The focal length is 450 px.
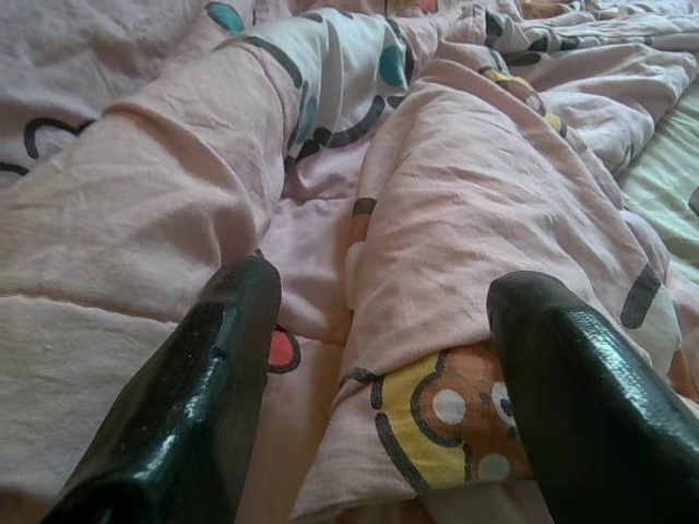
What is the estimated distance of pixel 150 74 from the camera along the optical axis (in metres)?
0.271

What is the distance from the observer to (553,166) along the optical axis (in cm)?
24.4

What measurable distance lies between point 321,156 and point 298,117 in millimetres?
58

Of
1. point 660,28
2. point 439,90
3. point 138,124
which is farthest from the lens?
point 660,28

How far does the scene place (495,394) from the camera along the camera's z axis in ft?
0.425

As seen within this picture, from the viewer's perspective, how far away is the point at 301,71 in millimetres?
229

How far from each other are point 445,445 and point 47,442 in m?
0.098

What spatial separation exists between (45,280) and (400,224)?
0.128 metres

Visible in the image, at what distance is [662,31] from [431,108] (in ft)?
1.143

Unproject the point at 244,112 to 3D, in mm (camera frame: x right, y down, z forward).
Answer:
(-45, -62, 183)

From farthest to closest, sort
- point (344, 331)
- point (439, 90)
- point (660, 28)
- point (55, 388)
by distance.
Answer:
point (660, 28) → point (439, 90) → point (344, 331) → point (55, 388)

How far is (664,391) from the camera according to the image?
60 mm

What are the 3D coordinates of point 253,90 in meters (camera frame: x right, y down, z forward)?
(-0.043, -0.076, 0.193)

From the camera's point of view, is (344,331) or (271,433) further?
(344,331)

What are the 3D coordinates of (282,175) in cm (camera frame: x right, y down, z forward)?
(-3.4, -4.3, 21.7)

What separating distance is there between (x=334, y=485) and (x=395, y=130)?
0.658 feet

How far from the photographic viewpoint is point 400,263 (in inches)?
6.78

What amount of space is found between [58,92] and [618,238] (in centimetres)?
30.8

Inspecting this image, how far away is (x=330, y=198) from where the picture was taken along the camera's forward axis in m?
0.279

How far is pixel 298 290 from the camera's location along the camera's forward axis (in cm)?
22.5

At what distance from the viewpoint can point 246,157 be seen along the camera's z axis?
17.4 cm

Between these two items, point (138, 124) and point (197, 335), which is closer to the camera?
point (197, 335)

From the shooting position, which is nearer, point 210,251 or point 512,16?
point 210,251
